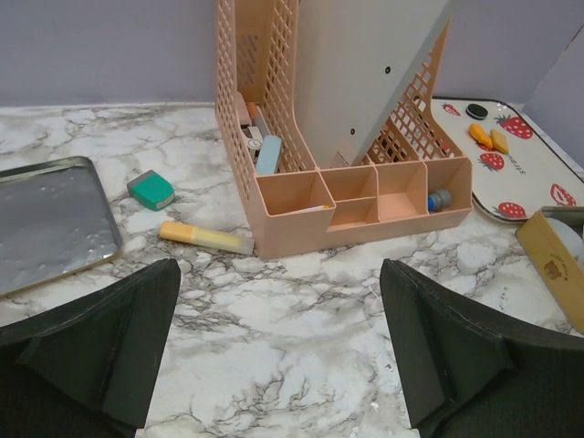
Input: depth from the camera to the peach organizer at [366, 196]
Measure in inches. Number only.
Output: 19.7
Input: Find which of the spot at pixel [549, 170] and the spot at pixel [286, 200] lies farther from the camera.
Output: spot at pixel [549, 170]
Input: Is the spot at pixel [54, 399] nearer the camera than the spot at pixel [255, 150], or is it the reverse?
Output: spot at pixel [54, 399]
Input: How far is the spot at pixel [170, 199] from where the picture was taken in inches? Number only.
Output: 19.0
